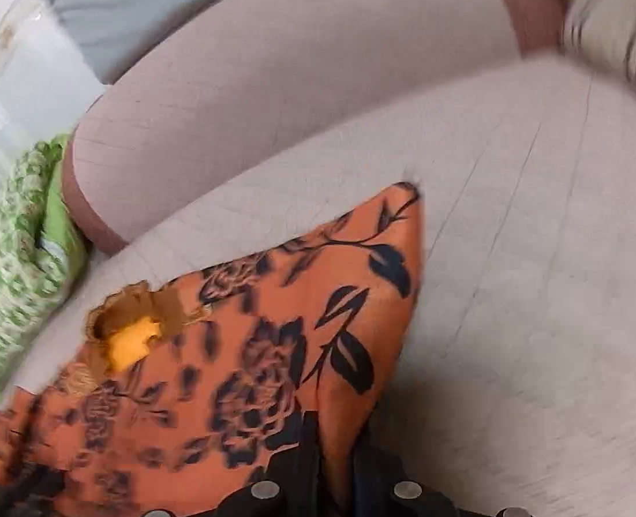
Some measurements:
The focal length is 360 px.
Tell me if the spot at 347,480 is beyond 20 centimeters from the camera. no
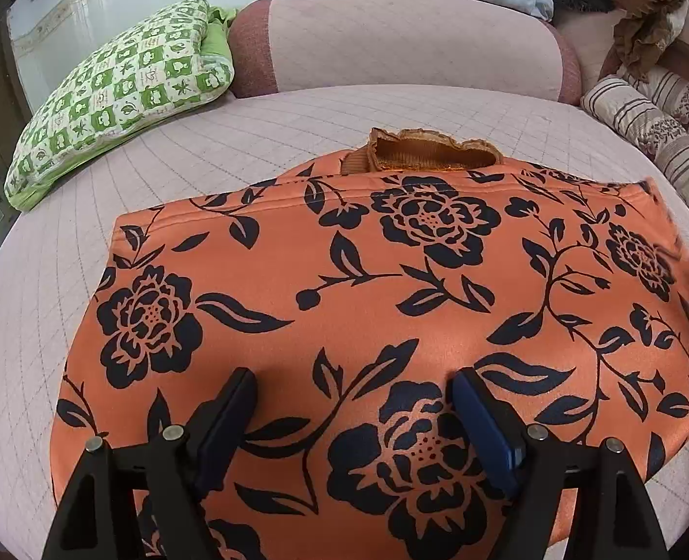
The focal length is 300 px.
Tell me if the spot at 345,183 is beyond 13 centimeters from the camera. yes
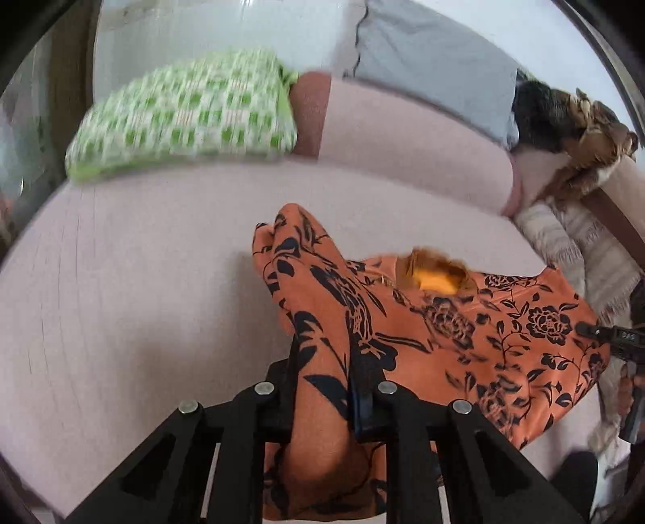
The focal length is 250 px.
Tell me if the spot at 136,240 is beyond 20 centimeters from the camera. yes
